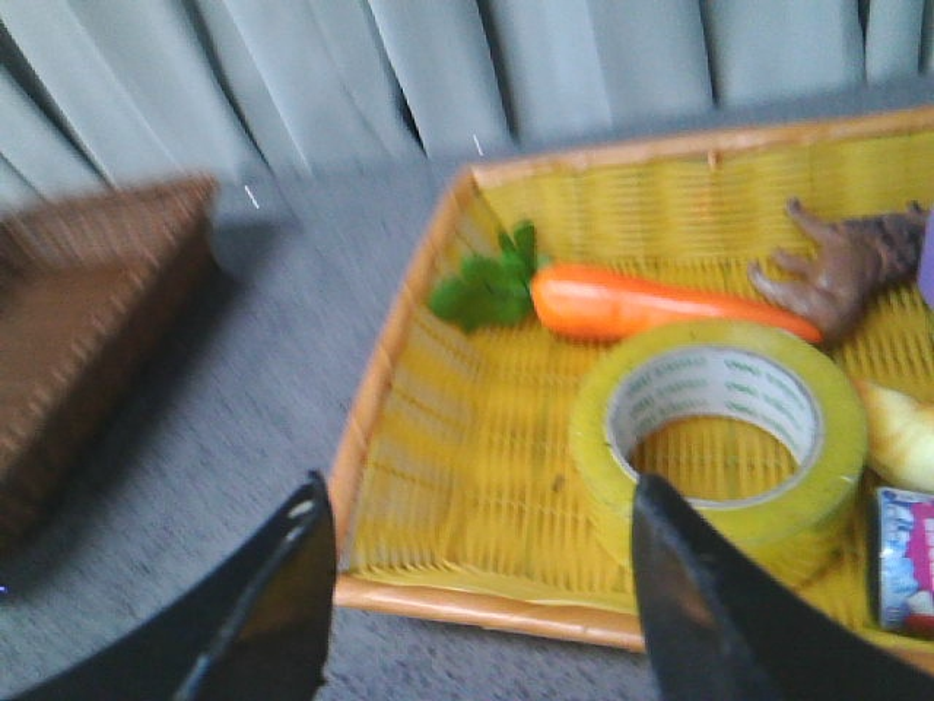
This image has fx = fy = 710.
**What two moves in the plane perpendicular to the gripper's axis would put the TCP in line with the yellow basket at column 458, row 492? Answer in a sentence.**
Move the gripper 4mm left and 119mm down.

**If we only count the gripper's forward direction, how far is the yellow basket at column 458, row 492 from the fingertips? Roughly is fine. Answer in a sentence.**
The yellow basket is 195mm ahead.

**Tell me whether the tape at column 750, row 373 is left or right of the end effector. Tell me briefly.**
The tape at column 750, row 373? right.

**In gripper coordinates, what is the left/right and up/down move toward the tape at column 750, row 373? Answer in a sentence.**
Go 124mm right and 55mm down.

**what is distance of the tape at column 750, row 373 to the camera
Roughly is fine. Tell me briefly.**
Approximately 313mm.

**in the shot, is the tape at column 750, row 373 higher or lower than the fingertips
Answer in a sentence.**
The tape at column 750, row 373 is higher in the shot.

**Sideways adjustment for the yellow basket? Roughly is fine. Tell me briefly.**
Estimate: 4mm left.

